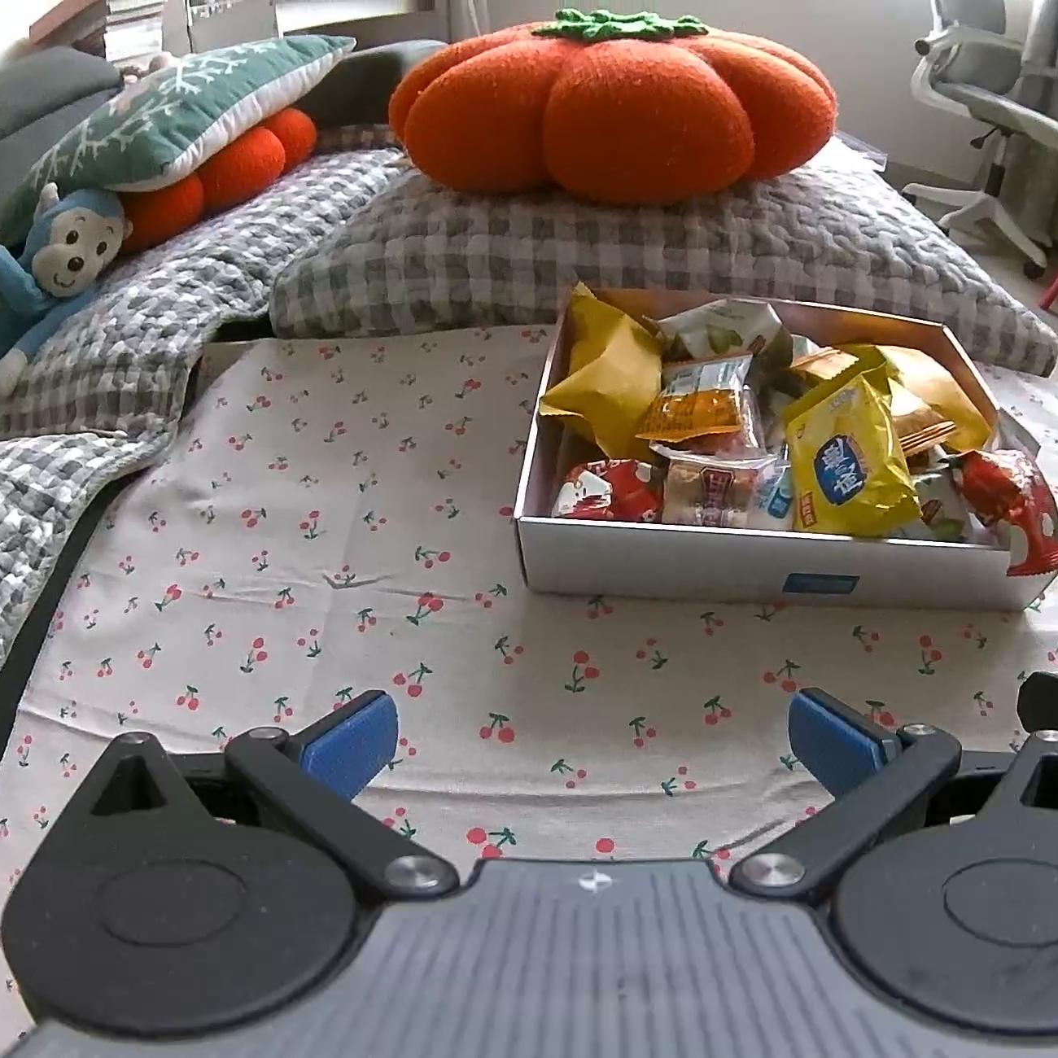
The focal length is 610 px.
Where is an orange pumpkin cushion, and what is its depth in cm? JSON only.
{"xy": [613, 108], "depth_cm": 30.2}
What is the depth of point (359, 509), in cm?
30.0
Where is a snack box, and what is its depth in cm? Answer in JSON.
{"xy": [567, 556], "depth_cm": 24.1}
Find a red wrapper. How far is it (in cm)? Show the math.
Pixel: (608, 490)
Endpoints: (560, 487), (658, 491)
Size in the image = sqrt((658 - 560)**2 + (491 - 487)**2) = 98 px
Actual size ~ 4.2 cm
Distance = focal length * actual size / size in the image = 610 * 4.2 / 98 = 26.1 cm
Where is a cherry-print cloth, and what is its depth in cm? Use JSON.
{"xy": [319, 545], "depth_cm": 28.7}
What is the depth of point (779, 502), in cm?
26.3
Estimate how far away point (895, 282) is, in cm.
37.2
